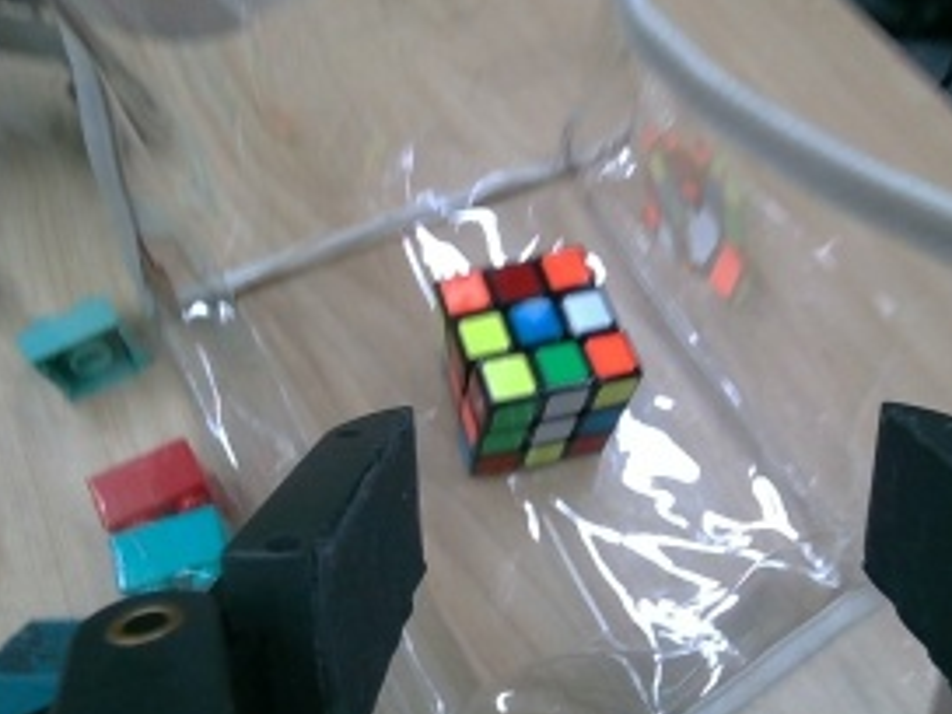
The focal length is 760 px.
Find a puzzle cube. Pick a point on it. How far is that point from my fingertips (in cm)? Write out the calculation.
Where the fingertips would meet: at (644, 447), depth ≈ 11.2 cm
Puzzle cube: at (540, 355), depth ≈ 25.2 cm
Forward = object depth − fingertip depth = 25.2 − 11.2 = 14.0 cm
Right of the fingertips ≈ -2.3 cm
Down from the fingertips ≈ -2.2 cm
Straight-line distance = √(forward² + right² + down²) = √(14.0² + (-2.3)² + (-2.2)²) = 14.4 cm
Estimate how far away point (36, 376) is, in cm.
28.5
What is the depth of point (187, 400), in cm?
28.8
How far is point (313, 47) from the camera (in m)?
0.386
